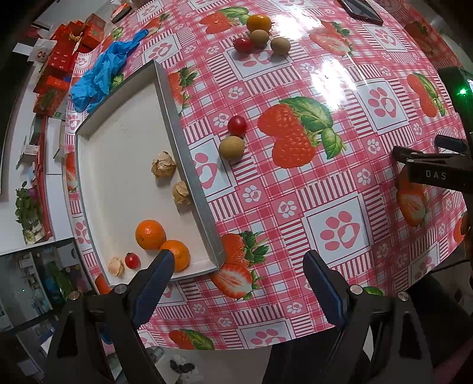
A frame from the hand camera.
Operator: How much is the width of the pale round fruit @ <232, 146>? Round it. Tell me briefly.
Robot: About 0.03 m across.
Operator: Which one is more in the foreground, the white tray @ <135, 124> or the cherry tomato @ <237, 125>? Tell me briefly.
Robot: Pretty sure it's the cherry tomato.
